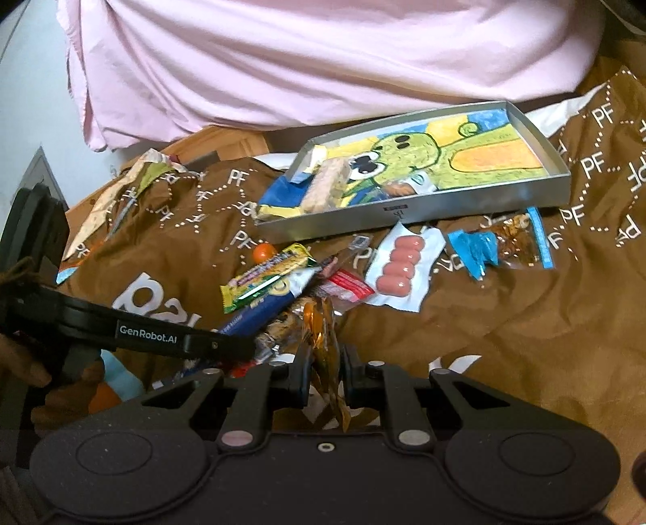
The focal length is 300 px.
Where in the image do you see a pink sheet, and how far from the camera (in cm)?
(323,57), 37.9 cm

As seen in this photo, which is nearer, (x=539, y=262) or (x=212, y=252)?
(x=539, y=262)

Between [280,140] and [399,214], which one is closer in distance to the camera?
[399,214]

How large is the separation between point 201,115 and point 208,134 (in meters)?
0.05

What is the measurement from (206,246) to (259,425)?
369 millimetres

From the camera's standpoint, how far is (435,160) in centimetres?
35.7

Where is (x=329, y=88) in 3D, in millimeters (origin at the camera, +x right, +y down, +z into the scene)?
(5, -312, 424)

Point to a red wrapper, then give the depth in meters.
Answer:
[347, 285], 0.278 meters

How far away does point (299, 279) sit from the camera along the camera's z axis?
0.854 ft

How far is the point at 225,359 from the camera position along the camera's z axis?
0.590 feet

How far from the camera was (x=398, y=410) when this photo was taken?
66mm

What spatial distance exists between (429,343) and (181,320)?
246 mm

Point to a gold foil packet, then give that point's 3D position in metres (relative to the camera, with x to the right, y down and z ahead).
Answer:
[325, 331], at (-0.001, 0.024, 0.133)

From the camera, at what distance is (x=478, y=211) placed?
25.8 cm

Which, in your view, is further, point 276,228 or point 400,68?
point 400,68

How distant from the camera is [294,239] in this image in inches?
13.84

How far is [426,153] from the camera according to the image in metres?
0.38

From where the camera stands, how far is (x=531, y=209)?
227 mm

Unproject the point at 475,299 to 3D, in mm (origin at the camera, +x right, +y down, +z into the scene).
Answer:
(113, 16, 210)

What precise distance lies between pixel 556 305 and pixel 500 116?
0.36m
